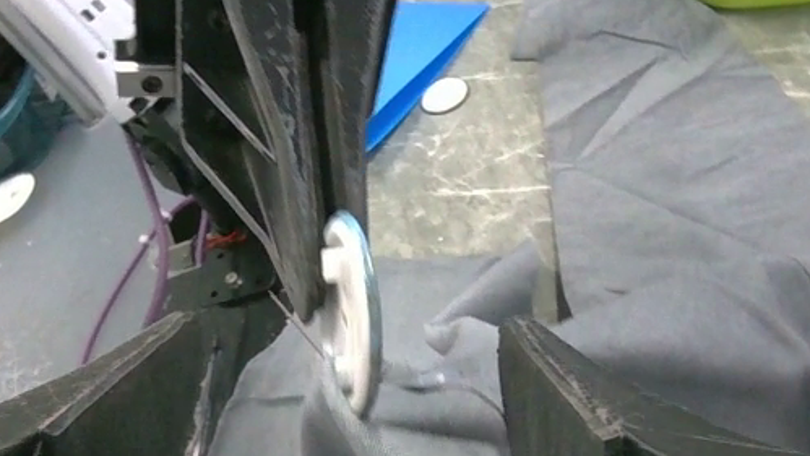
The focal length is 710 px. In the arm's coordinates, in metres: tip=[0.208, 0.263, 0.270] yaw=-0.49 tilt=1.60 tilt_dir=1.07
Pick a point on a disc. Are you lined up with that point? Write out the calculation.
Disc: at (351, 312)
Going straight down, the gripper lands at: (350, 330)
Gap right in the image ≈ 0.002 m
Gap up in the image ≈ 0.001 m
Image right, in the arm's axes = (cos(yaw), sin(yaw)) = (cos(-0.49), sin(-0.49)) = (0.882, -0.471)
Image up, in the arm's axes = (-sin(yaw), cos(yaw)) = (0.471, 0.882)
Move = gap right × image right + gap up × image up = 0.002 × (0.882, -0.471) + 0.001 × (0.471, 0.882) = (0.002, 0.000) m
Goal = tip + move = (0.208, 0.263) + (0.002, 0.000) = (0.210, 0.263) m
Distance to move = √(0.002² + 0.000²) = 0.002 m
Lined up (within 0.02 m)? 0.002 < 0.02, so yes
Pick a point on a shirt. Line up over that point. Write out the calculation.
Shirt: at (716, 247)
Going straight down, the gripper lands at: (350, 330)
Gap right in the image ≈ 0.121 m
Gap up in the image ≈ 0.192 m
Image right, in the arm's axes = (cos(yaw), sin(yaw)) = (cos(-0.49), sin(-0.49)) = (0.882, -0.471)
Image up, in the arm's axes = (-sin(yaw), cos(yaw)) = (0.471, 0.882)
Move = gap right × image right + gap up × image up = 0.121 × (0.882, -0.471) + 0.192 × (0.471, 0.882) = (0.197, 0.112) m
Goal = tip + move = (0.208, 0.263) + (0.197, 0.112) = (0.405, 0.375) m
Distance to move = √(0.197² + 0.112²) = 0.227 m
Already lined up (within 0.02 m)? 0.227 ≥ 0.02, so no
